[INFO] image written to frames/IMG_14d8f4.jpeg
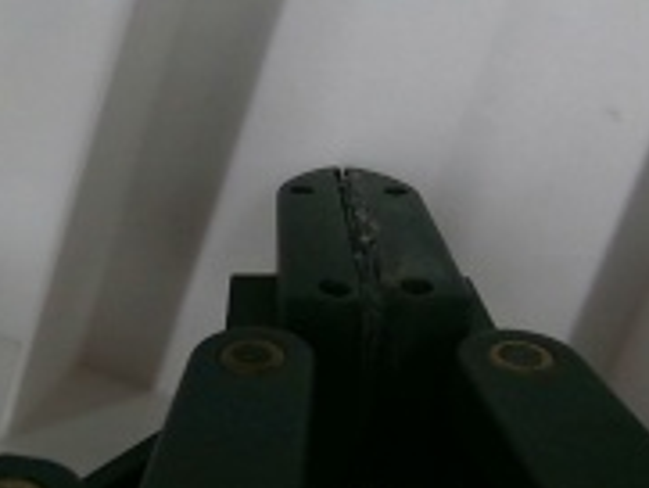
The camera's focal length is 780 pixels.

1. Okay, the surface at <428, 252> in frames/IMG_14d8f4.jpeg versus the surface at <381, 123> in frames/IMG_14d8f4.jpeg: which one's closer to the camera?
The surface at <428, 252> in frames/IMG_14d8f4.jpeg.
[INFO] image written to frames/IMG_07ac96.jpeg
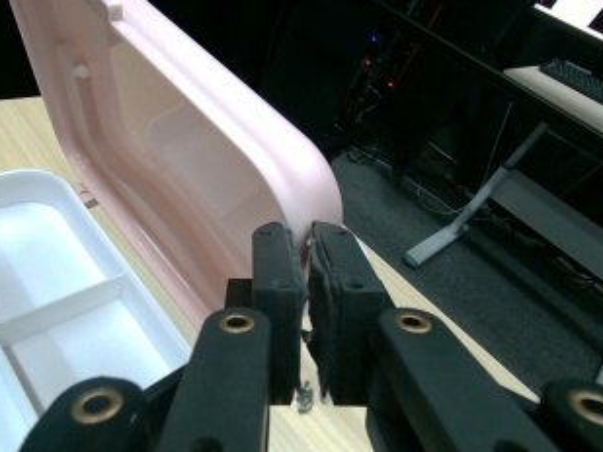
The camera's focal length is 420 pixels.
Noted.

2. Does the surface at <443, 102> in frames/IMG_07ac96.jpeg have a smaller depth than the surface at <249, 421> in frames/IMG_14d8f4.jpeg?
No.
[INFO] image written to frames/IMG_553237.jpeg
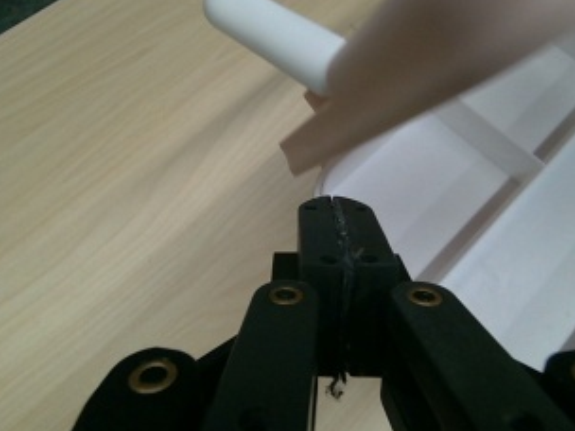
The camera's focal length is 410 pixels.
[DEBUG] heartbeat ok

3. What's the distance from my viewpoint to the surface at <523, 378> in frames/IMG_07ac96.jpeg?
59 in.
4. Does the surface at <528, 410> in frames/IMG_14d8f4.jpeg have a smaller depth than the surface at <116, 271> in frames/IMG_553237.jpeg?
Yes.
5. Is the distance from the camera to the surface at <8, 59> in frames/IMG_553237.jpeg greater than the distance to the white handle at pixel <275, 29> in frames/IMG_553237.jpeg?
Yes.
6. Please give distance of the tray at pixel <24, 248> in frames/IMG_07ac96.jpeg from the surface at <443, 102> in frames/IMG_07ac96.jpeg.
72 in.
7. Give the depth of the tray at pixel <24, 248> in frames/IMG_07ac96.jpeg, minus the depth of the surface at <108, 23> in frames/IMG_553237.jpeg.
-6 in.
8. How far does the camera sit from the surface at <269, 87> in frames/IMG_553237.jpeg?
15 in.
